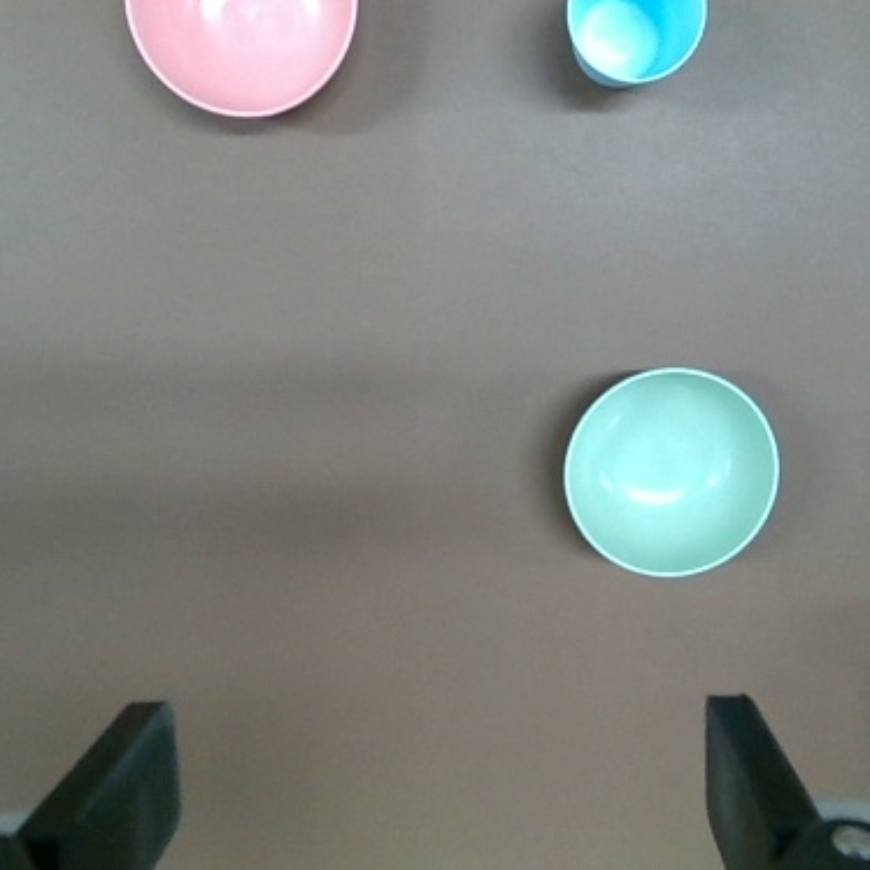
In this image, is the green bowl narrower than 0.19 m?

yes

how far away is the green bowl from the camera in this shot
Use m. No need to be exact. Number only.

0.61

